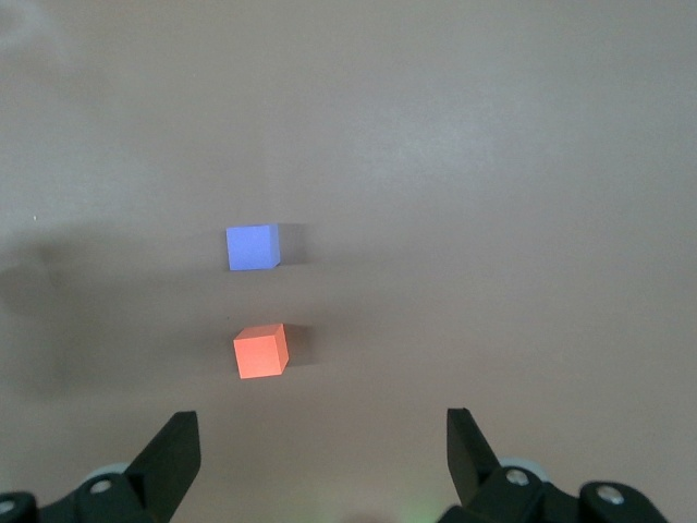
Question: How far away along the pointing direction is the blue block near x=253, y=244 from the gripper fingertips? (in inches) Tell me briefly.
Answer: 16.8 inches in the pointing direction.

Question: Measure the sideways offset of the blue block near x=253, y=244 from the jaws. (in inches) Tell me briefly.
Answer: For the blue block near x=253, y=244: 4.7 inches left.

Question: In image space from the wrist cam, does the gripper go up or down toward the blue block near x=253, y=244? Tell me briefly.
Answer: Should be up.

